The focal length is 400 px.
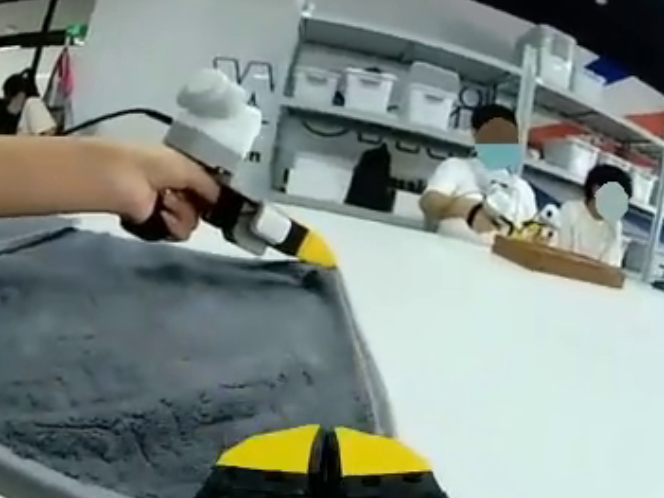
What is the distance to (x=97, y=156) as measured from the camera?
22.9cm

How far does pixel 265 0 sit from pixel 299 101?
1130mm

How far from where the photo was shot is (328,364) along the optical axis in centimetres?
20.7

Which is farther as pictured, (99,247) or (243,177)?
(243,177)

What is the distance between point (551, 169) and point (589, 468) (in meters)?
2.72

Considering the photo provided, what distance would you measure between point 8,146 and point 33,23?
4.54 meters

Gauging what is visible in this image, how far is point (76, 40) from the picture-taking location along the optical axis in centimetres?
291.3

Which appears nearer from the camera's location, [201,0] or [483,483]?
[483,483]

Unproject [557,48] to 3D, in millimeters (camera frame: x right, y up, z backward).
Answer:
(1582, 1381, -2212)

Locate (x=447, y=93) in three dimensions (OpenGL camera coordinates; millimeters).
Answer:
(693, 917, -2188)

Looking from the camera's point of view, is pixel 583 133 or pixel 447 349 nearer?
pixel 447 349

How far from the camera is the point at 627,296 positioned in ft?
2.55

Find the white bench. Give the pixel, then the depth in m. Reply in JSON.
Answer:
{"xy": [577, 379], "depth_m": 0.259}

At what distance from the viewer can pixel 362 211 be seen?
7.483 feet

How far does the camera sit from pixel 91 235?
0.37 metres

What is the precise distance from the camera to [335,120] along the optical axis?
9.081 feet

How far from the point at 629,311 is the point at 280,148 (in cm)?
255.4

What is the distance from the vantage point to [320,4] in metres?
2.64
